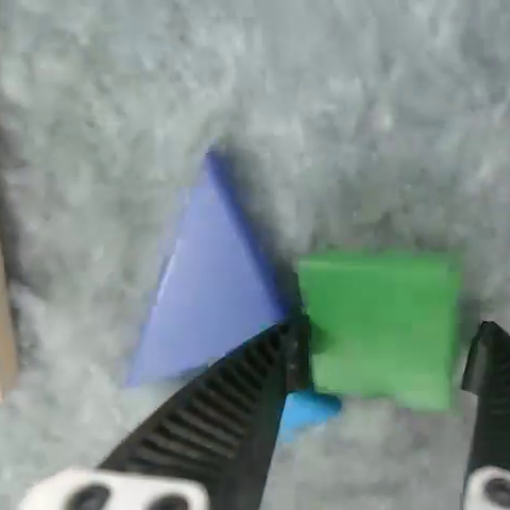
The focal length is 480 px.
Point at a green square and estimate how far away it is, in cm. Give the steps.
Pixel: (383, 308)
Endpoints: (314, 325), (456, 333)
Size in the image = sqrt((456 - 314)^2 + (333 - 325)^2) = 142 px
Physical size ≈ 3.3 cm
Distance from the camera = focal length * physical size / size in the image = 480 * 3.3 / 142 = 11.2 cm
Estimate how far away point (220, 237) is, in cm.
10.6
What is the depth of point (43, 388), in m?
0.132
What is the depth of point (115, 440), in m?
0.140
